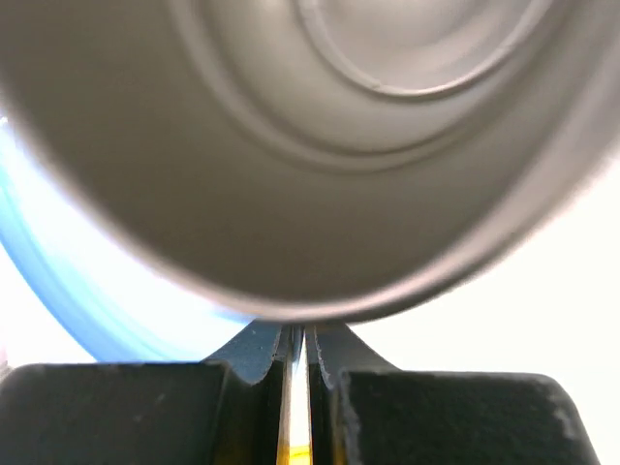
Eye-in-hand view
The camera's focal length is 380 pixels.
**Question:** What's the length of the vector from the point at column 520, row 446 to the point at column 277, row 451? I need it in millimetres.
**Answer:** Straight line: 44 millimetres.

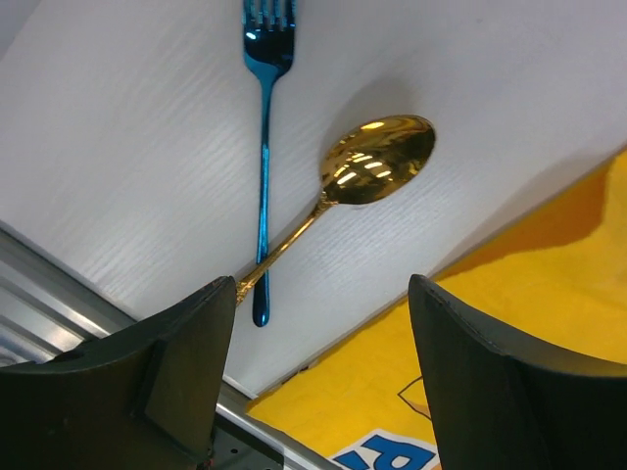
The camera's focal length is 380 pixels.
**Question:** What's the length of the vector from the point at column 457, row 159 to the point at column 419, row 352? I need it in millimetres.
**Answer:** Straight line: 118 millimetres.

